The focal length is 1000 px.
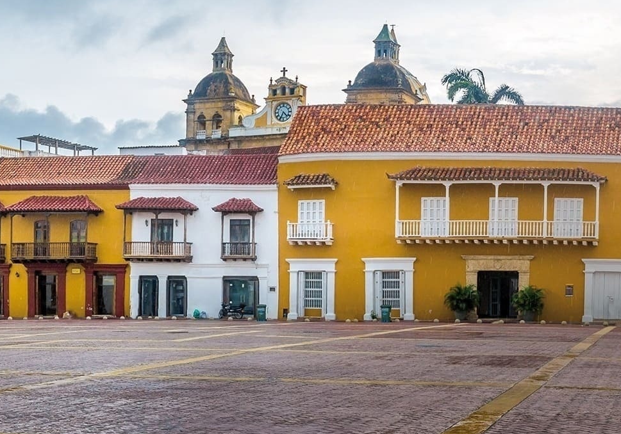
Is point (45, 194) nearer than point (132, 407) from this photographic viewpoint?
No

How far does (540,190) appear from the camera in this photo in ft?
130

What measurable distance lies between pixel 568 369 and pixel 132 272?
29536 millimetres

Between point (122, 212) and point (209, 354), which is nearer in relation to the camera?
point (209, 354)

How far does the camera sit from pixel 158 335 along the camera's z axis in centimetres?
2835

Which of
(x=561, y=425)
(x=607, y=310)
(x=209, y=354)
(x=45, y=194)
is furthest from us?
(x=45, y=194)

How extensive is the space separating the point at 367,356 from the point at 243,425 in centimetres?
968

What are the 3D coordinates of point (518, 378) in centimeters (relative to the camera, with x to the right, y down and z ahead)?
(333, 259, 1581)

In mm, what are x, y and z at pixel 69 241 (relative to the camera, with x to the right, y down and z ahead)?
(-10870, 1124, 45424)

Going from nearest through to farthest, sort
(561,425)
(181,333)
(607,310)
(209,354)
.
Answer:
(561,425), (209,354), (181,333), (607,310)

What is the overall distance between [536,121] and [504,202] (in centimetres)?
418

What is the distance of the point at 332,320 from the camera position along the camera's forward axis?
40971mm

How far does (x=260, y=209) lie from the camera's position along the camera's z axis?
4303 centimetres

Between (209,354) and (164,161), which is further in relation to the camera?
(164,161)

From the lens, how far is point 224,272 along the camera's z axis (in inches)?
1713

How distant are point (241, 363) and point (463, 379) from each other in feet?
15.3

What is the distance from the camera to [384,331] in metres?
30.2

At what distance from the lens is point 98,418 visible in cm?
1151

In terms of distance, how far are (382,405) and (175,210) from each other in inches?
1274

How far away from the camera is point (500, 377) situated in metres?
16.0

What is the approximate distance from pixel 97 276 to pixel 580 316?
835 inches

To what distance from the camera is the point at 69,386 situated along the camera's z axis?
14.8 metres

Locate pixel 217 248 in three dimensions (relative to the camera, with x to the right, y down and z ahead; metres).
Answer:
(-4.05, 1.36, 43.73)
